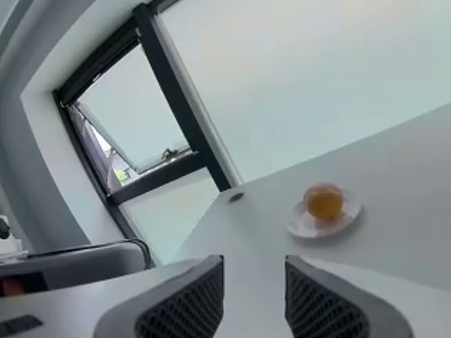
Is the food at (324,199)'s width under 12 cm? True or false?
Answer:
True.
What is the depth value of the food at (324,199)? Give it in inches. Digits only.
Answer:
13.9
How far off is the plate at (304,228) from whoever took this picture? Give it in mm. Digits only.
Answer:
382
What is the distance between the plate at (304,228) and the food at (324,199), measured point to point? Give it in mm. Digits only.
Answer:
73
